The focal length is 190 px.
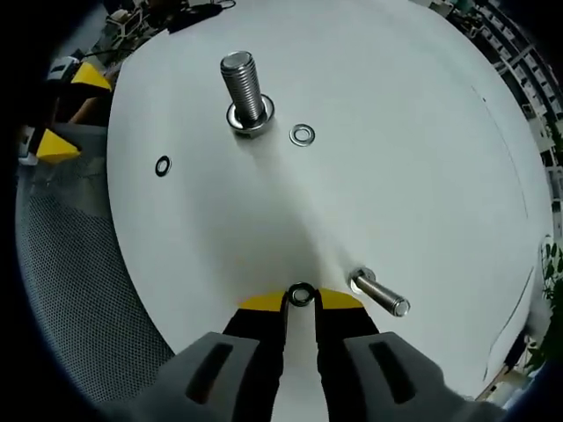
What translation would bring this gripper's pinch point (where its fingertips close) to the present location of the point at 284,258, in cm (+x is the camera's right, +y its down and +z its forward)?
(-1.6, -2.2, 0.0)

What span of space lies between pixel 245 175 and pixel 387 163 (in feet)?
0.374

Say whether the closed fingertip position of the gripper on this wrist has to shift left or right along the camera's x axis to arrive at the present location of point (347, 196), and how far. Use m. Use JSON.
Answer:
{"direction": "right", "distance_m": 0.030}

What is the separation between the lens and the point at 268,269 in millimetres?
127

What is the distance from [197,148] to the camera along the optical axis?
13.8cm

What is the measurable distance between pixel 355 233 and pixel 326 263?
3.0 centimetres

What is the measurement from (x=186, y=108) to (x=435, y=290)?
30.0 cm

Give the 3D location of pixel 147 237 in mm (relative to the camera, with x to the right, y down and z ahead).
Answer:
(-130, 25, 129)

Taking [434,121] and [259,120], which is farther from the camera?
[434,121]

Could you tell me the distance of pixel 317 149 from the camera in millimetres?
137

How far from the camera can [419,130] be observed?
14.1 cm

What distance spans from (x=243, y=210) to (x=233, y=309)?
77 millimetres

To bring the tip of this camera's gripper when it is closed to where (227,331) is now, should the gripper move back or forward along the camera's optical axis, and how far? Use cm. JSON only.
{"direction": "back", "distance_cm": 6.2}

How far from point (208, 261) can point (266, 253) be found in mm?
45

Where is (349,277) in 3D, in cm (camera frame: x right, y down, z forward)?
(4.2, 4.9, 12.6)

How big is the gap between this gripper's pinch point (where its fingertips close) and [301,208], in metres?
0.057

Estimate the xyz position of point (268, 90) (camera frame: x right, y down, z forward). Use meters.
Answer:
(-0.021, -0.109, 0.144)

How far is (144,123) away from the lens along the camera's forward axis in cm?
14.3

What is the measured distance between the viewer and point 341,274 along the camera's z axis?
12.6 centimetres

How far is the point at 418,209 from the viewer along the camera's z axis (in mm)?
132

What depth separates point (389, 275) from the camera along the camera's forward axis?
0.126 meters

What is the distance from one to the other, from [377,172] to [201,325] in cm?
19.3

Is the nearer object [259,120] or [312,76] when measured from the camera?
[259,120]

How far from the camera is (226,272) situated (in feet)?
0.414
